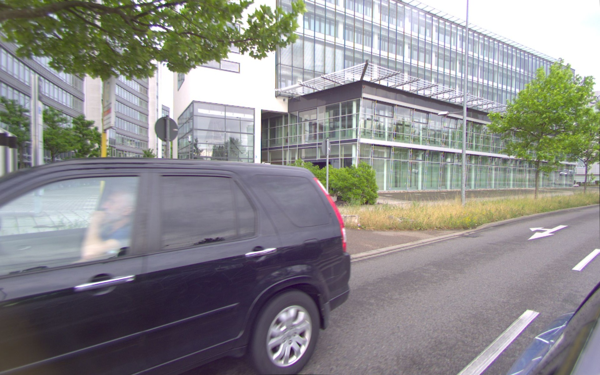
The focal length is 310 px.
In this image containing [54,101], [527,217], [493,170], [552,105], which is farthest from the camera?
[54,101]

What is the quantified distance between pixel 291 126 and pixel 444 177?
18.0 m

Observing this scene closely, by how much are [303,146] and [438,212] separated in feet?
63.1

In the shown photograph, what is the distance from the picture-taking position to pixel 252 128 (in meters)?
30.5

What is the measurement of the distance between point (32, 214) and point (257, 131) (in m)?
28.9

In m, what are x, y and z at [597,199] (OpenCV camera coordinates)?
(23.51, 1.18, 24.21)

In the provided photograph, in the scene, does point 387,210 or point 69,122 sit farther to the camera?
point 69,122

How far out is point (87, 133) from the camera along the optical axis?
4032 cm

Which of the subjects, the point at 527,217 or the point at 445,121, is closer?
the point at 527,217

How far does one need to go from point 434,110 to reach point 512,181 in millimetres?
21702

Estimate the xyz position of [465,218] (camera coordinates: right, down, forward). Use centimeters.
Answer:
(616, 121, 1127)

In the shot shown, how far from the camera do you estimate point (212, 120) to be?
97.6 ft

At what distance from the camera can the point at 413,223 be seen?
10450mm

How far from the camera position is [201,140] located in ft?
106

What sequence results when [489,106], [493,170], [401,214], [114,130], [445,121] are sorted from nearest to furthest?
[401,214] → [445,121] → [489,106] → [493,170] → [114,130]

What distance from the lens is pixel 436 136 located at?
31244 millimetres

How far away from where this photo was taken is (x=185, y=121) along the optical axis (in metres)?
30.2

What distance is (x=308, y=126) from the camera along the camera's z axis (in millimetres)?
30645

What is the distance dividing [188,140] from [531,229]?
24052mm

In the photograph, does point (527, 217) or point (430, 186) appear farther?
point (430, 186)

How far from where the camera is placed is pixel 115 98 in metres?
6.31

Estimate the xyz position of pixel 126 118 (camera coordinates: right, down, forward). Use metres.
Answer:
(-39.76, -14.73, 72.71)

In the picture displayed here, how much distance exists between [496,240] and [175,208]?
9229 mm
